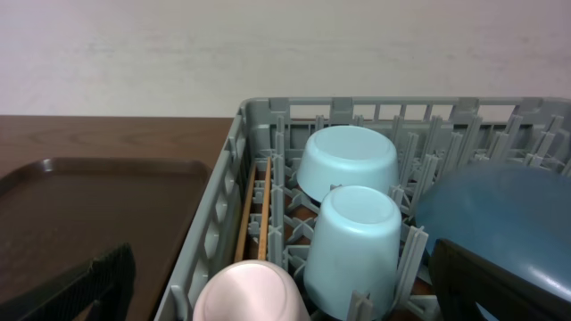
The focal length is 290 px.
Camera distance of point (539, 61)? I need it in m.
0.535 m
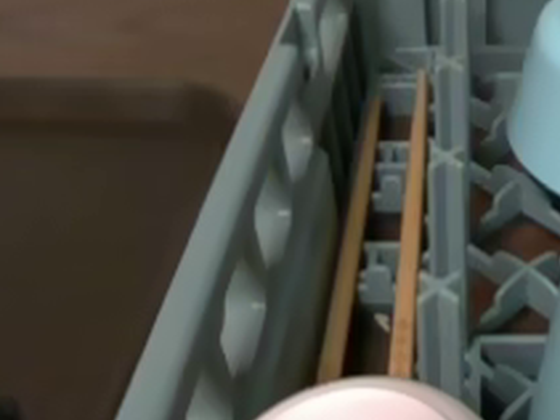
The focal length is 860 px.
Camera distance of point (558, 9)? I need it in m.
0.291 m
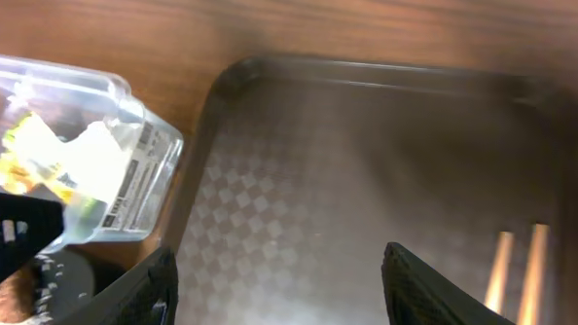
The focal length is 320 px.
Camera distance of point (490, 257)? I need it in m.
0.213 m
